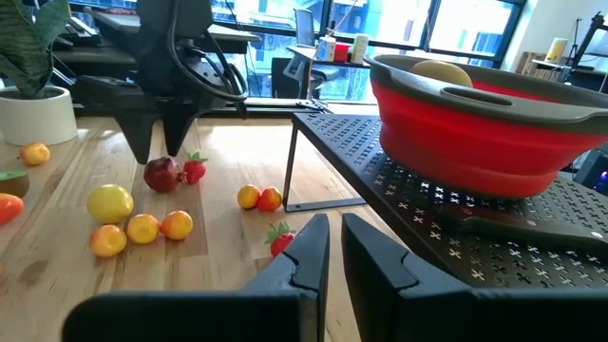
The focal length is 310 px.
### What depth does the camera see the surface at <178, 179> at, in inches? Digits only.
17

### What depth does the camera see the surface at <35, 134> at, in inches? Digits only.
19

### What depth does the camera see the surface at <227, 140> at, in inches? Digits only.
24

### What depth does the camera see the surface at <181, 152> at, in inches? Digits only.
21

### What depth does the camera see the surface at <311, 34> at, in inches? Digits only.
126

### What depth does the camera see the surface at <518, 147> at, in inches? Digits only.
7

